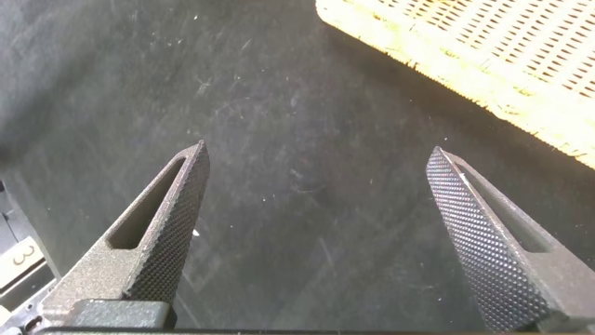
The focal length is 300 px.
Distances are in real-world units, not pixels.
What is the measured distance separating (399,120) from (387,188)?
62 millimetres

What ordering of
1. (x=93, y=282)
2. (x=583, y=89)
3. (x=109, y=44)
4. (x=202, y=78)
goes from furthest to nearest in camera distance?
(x=109, y=44), (x=202, y=78), (x=583, y=89), (x=93, y=282)

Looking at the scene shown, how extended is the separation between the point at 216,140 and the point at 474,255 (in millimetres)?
294

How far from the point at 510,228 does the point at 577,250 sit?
183 millimetres

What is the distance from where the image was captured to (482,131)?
0.245 meters

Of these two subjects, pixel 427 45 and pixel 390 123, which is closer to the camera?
pixel 427 45

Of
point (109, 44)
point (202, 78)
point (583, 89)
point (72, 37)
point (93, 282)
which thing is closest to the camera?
point (93, 282)

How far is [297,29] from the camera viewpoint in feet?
1.073

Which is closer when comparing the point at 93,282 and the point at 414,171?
the point at 93,282

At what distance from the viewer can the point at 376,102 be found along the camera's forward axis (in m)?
0.282

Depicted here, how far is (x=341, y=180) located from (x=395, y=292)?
10.7 centimetres

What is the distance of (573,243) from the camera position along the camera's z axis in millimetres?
214

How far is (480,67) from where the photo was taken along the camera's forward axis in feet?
0.637

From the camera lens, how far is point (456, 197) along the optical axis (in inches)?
4.42

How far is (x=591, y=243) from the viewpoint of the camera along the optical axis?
0.210 meters

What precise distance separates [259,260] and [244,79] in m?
0.198

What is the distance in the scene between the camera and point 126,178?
388mm

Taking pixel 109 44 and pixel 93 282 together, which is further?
pixel 109 44

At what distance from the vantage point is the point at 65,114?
1.482ft

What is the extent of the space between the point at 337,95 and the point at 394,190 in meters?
0.108

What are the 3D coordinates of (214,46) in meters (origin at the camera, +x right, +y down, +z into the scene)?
(-0.099, -0.152, 0.367)

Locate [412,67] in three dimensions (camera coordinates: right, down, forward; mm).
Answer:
(107, -94, 274)

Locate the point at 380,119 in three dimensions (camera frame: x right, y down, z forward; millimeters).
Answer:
(79, -47, 278)
